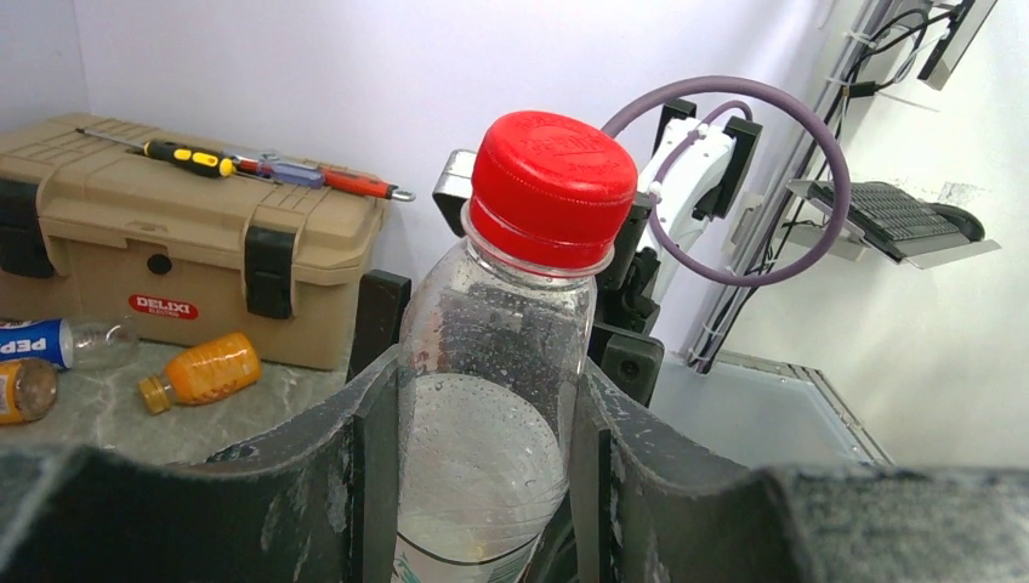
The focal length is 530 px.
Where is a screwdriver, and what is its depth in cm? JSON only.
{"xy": [202, 160], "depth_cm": 59.7}
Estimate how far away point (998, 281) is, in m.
1.077
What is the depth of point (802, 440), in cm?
82.1
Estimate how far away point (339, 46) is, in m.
0.706
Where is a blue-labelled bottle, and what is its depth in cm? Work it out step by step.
Position in the image: (80, 343)
Edges: (69, 318), (69, 368)
Size in the image = 368 - 318 = 50 px
Actual size ≈ 5.7 cm
Depth = focal length · actual size / size in the image = 530 · 5.7 / 50 = 60.4 cm
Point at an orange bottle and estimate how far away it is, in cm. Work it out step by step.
Position in the image: (216, 367)
Edges: (190, 349), (209, 402)
Size in the image = √((209 - 190)² + (402 - 349)²) = 56 px
Actual size ≈ 6.3 cm
Depth = focal length · actual size / size in the image = 530 · 6.3 / 56 = 59.6 cm
